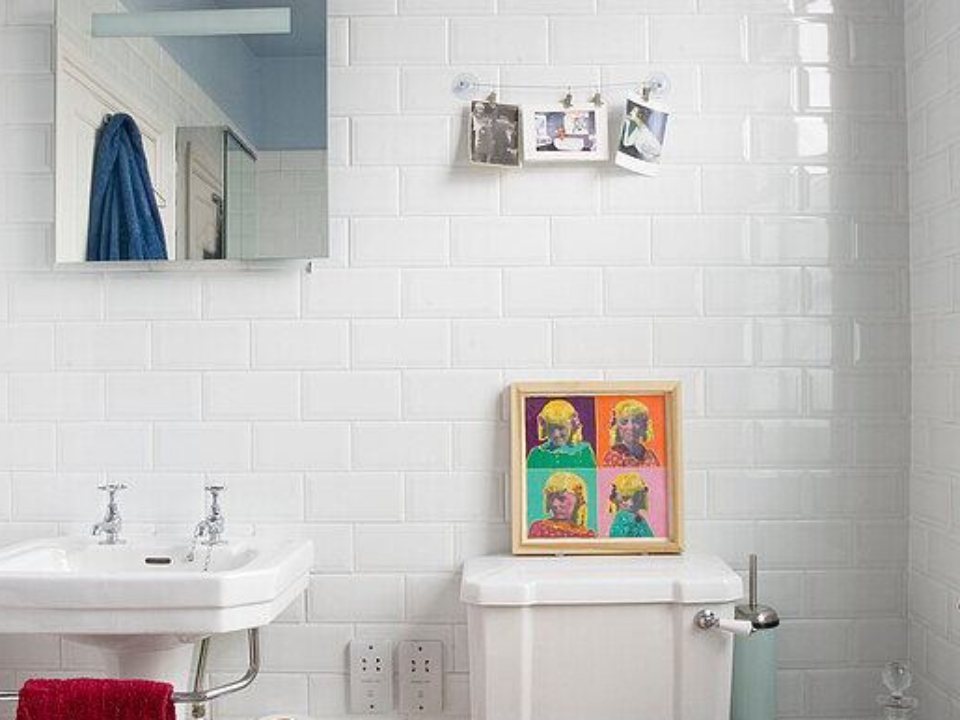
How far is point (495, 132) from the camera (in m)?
2.264
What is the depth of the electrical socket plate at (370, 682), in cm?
231.1
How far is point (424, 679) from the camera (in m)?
2.305
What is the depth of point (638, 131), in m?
2.262
